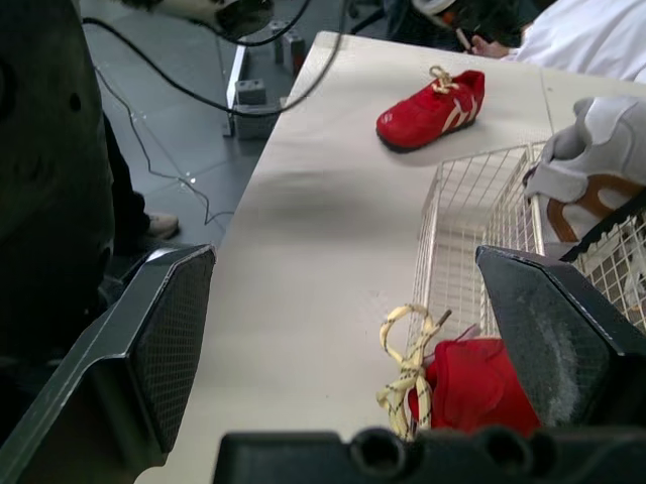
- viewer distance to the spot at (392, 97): 56.7 centimetres
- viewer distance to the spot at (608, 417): 6.2 centimetres
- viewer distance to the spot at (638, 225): 27.4 centimetres
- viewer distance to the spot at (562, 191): 26.0 centimetres
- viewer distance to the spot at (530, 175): 28.3 centimetres
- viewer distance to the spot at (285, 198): 45.0 centimetres
